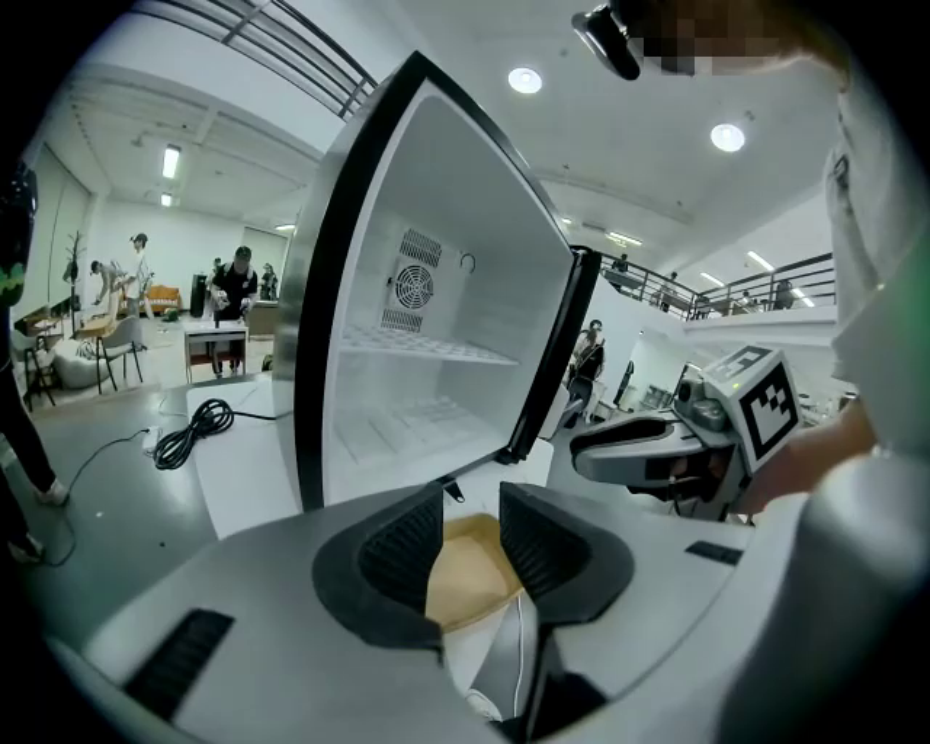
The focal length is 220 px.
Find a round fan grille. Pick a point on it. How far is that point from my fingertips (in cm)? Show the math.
Where the fingertips would meet: pixel (482, 474), depth ~ 11.0 cm
Round fan grille: pixel (414, 282), depth ~ 37.3 cm
Ahead = object depth - fingertip depth = 37.3 - 11.0 = 26.3 cm
Right of the fingertips ~ -10.3 cm
Down from the fingertips ~ -21.9 cm
Straight-line distance = sqrt(ahead**2 + right**2 + down**2) = sqrt(26.3**2 + (-10.3)**2 + (-21.9)**2) = 35.7 cm
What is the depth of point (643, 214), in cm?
363.2
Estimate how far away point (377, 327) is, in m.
0.364
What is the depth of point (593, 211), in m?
4.292
